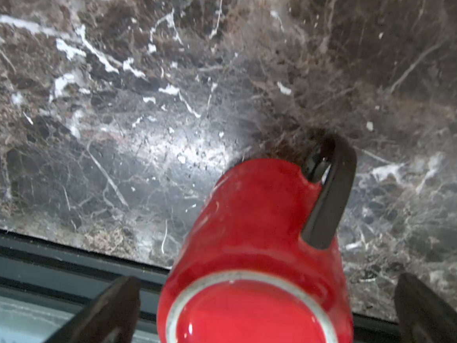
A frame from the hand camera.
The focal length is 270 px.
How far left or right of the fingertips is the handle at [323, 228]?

2.4 cm right

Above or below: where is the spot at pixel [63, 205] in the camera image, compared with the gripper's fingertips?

above

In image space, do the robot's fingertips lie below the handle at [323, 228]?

yes

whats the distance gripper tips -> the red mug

1.4 cm

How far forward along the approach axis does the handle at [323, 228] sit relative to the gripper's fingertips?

1.8 cm

